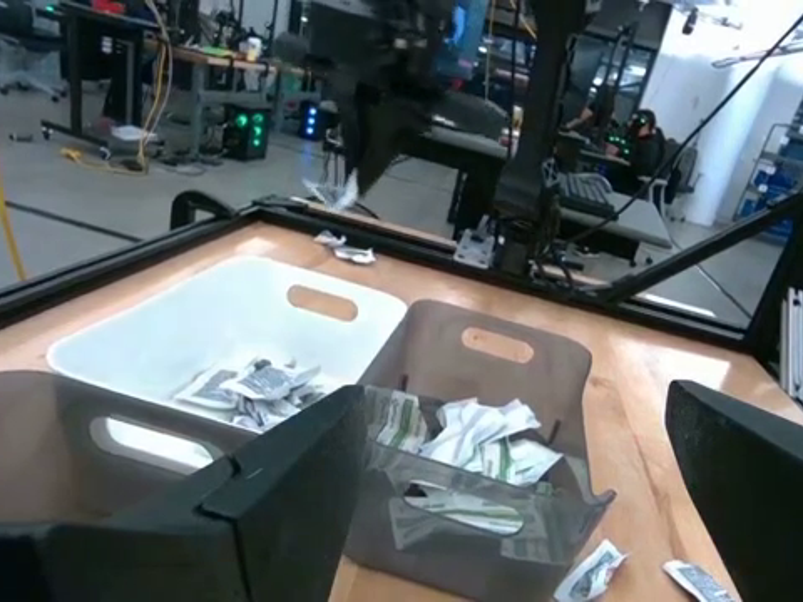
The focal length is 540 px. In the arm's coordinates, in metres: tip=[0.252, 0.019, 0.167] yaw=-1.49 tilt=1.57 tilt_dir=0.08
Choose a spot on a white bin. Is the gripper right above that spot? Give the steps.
White bin: pixel (226, 316)
Spot straight below the gripper: below the picture
Error right in the picture ~ -0.160 m
Error up in the picture ~ 0.281 m
Picture right, in the arm's axes = (cos(yaw), sin(yaw)) = (cos(-1.49), sin(-1.49)) = (0.081, -0.997)
Picture up, in the arm's axes = (-sin(yaw), cos(yaw)) = (0.997, 0.081)
Move = error right * picture right + error up * picture up = -0.160 * (0.081, -0.997) + 0.281 * (0.997, 0.081) = (0.267, 0.182) m
Goal = tip + move = (0.252, 0.019) + (0.267, 0.182) = (0.519, 0.201) m
Length of the move = sqrt(0.267**2 + 0.182**2) = 0.323 m
Lined up (within 0.02 m)? 0.323 >= 0.02, so no
